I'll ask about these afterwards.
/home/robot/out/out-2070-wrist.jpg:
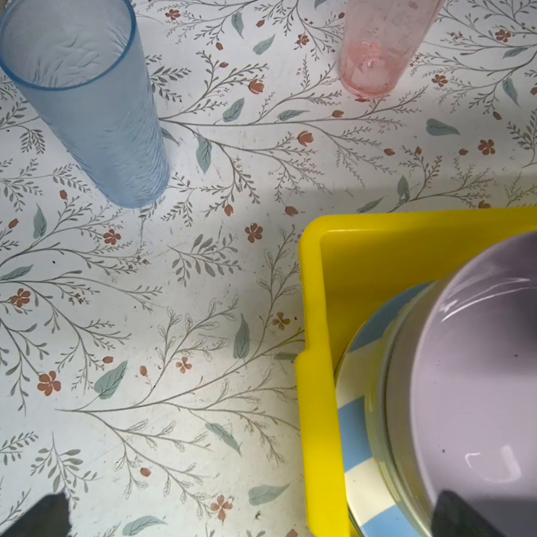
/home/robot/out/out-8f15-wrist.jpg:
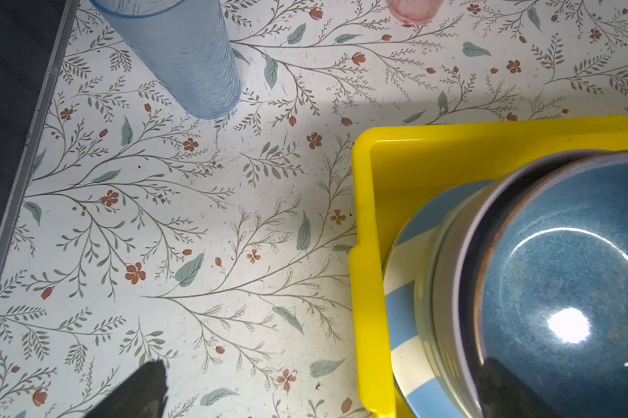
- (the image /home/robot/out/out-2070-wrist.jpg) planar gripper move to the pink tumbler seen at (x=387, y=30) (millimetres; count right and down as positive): (118, -134)
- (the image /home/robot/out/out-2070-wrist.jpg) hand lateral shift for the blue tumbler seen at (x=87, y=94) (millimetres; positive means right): -88
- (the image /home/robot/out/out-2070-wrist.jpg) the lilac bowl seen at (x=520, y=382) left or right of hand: right
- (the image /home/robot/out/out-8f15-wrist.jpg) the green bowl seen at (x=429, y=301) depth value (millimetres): 179
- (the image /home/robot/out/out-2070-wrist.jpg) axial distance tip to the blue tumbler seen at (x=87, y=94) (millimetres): 181
